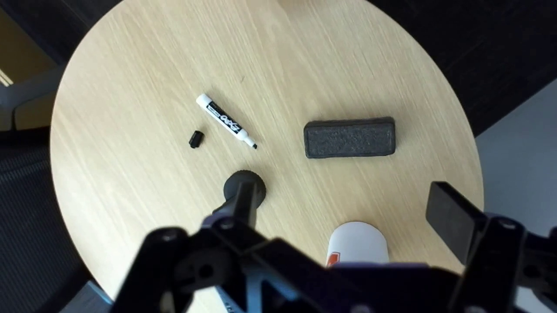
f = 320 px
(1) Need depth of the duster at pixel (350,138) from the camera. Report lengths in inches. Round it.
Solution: Its depth is about 17 in.
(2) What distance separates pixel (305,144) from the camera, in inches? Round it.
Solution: Pixel (305,144) sits about 18 in away.
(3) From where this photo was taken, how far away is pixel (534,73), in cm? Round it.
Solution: It's roughly 100 cm from the lens.
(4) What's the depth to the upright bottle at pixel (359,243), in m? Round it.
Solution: I'd say 0.45 m.
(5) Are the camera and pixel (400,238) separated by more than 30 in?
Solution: No.
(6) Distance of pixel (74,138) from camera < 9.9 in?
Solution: No.
